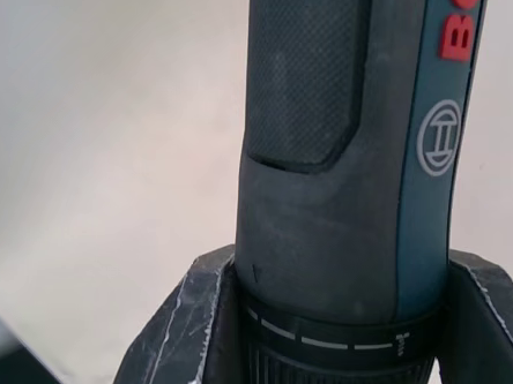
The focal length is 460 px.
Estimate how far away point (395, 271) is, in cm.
6.9
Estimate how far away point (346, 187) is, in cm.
6.4
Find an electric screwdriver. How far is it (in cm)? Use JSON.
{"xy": [364, 32], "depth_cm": 5.9}
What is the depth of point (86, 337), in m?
0.177
